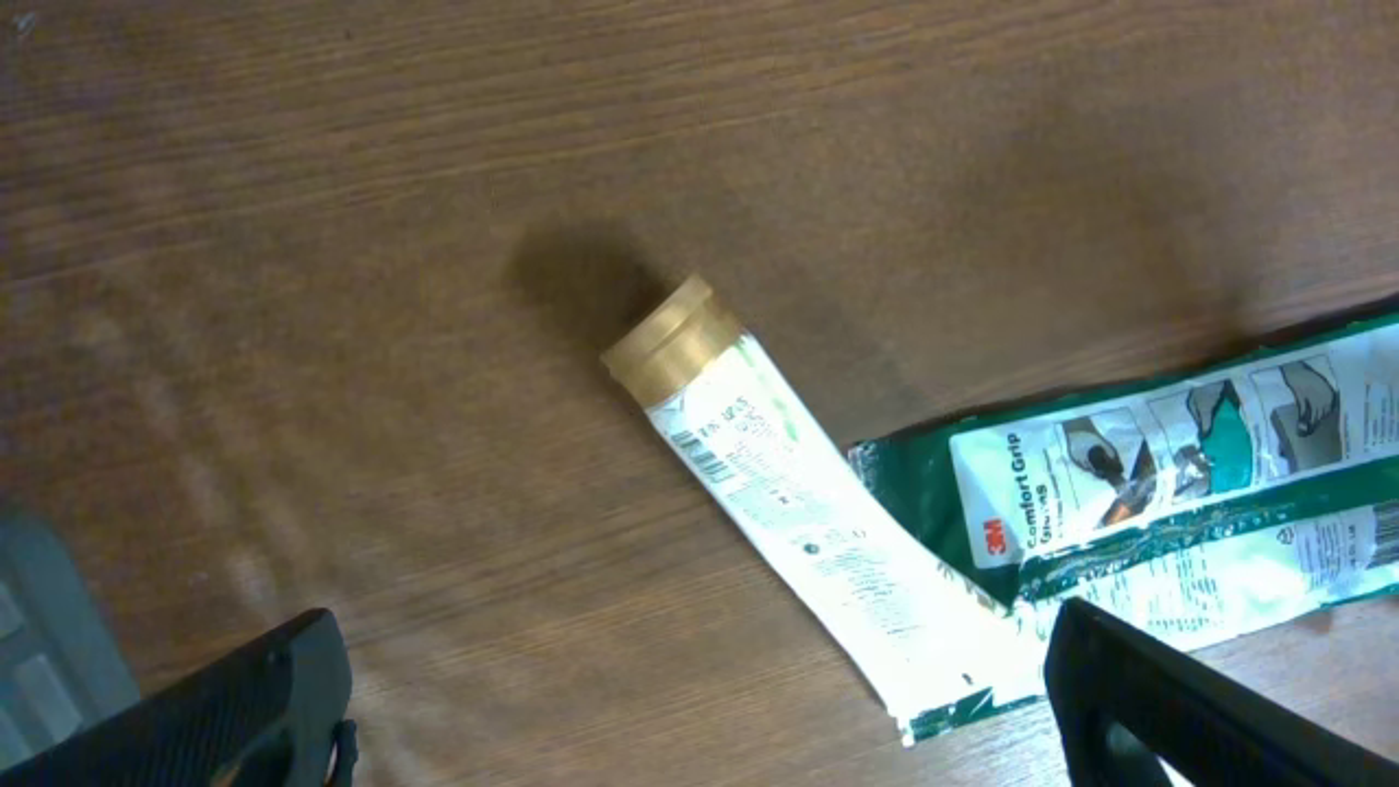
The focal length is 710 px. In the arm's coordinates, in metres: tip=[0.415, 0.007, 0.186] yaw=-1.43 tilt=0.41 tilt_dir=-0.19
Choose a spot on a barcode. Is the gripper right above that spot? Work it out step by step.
Barcode: at (711, 468)
Where the gripper would land: (632, 443)
Offset right in the picture ≈ 0.026 m
Offset up in the picture ≈ -0.004 m
Picture right, in the arm's axes = (cos(yaw), sin(yaw)) = (cos(-1.43), sin(-1.43)) = (0.140, -0.990)
Picture up, in the arm's axes = (-sin(yaw), cos(yaw)) = (0.990, 0.140)
Move = offset right × picture right + offset up × picture up = 0.026 × (0.140, -0.990) + (-0.004) × (0.990, 0.140) = (0.000, -0.026) m
New position = tip + move = (0.415, 0.007) + (0.000, -0.026) = (0.415, -0.019) m
Length of the move = √(0.000² + (-0.026)²) = 0.026 m
Lined up (within 0.02 m)? 0.026 ≥ 0.02, so no
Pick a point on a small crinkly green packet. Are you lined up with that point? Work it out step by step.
Small crinkly green packet: at (1183, 499)
Where the gripper would land: (632, 443)
Offset right in the picture ≈ 0.246 m
Offset up in the picture ≈ -0.027 m
Picture right, in the arm's axes = (cos(yaw), sin(yaw)) = (cos(-1.43), sin(-1.43)) = (0.140, -0.990)
Picture up, in the arm's axes = (-sin(yaw), cos(yaw)) = (0.990, 0.140)
Move = offset right × picture right + offset up × picture up = 0.246 × (0.140, -0.990) + (-0.027) × (0.990, 0.140) = (0.008, -0.247) m
New position = tip + move = (0.415, 0.007) + (0.008, -0.247) = (0.423, -0.240) m
Length of the move = √(0.008² + (-0.247)²) = 0.247 m
Lined up (within 0.02 m)? 0.247 ≥ 0.02, so no
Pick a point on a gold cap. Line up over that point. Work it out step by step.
Gold cap: at (687, 331)
Where the gripper would land: (632, 443)
Offset right in the picture ≈ 0.016 m
Offset up in the picture ≈ 0.045 m
Picture right, in the arm's axes = (cos(yaw), sin(yaw)) = (cos(-1.43), sin(-1.43)) = (0.140, -0.990)
Picture up, in the arm's axes = (-sin(yaw), cos(yaw)) = (0.990, 0.140)
Move = offset right × picture right + offset up × picture up = 0.016 × (0.140, -0.990) + 0.045 × (0.990, 0.140) = (0.047, -0.010) m
New position = tip + move = (0.415, 0.007) + (0.047, -0.010) = (0.462, -0.003) m
Length of the move = √(0.047² + (-0.010)²) = 0.048 m
Lined up to begin with (within 0.02 m)? 0.048 ≥ 0.02, so no
